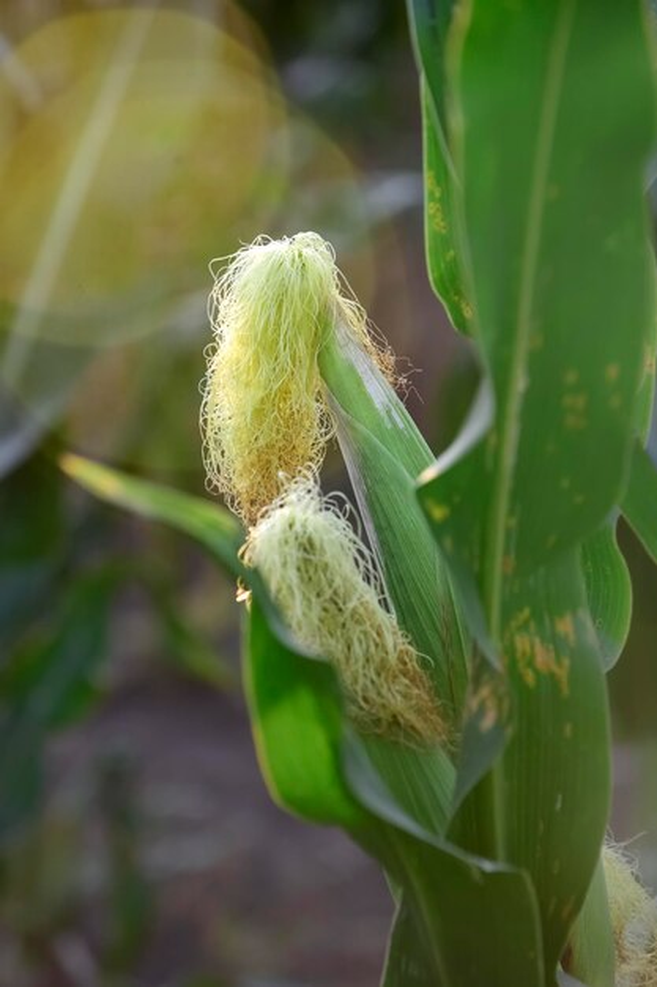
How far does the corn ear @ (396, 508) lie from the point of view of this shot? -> 69.1 cm
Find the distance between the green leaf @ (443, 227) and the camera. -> 72.9 cm
